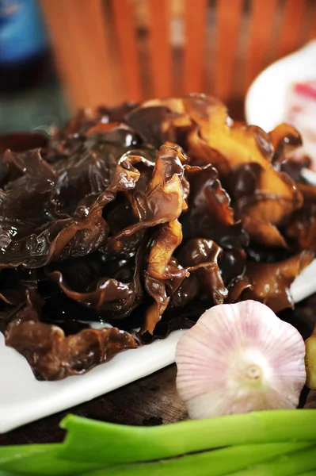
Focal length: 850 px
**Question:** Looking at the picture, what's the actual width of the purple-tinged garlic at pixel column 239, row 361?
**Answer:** 0.053 m

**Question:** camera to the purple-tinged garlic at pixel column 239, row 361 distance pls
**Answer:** 0.348 m

